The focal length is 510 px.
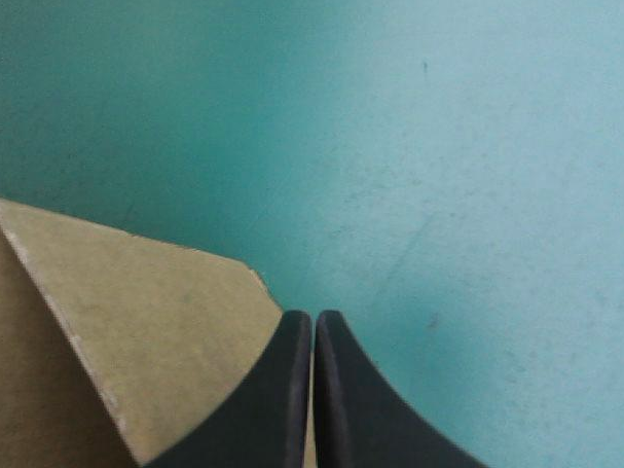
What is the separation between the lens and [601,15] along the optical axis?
27.5cm

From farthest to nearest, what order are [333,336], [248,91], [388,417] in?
1. [248,91]
2. [333,336]
3. [388,417]

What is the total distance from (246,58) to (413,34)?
10.3 cm

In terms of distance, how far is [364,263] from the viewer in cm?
28.6

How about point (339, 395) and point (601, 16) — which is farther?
point (601, 16)

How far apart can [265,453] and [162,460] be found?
0.013m

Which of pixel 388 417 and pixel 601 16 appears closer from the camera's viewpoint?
pixel 388 417

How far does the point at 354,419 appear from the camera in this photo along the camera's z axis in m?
0.077

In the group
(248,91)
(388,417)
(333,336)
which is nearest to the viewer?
(388,417)

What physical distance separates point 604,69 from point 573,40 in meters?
0.023

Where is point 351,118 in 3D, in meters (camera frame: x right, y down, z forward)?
(0.023, -0.068, 0.297)

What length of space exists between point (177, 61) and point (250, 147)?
78 millimetres

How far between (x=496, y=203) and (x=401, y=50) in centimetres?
10.4

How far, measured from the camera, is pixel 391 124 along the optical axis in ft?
0.956

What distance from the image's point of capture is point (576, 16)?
0.911ft

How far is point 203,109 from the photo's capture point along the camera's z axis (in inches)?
12.47

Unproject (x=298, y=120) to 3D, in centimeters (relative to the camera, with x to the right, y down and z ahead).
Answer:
(-0.8, -6.8, 30.3)

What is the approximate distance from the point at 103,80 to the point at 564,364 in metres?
0.321

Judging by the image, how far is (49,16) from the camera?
0.347 meters

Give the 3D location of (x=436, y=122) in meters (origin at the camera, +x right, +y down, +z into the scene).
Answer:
(0.070, -0.063, 0.286)

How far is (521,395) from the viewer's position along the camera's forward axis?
0.262 metres

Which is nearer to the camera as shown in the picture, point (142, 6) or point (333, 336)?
point (333, 336)

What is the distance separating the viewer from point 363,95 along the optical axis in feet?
0.973
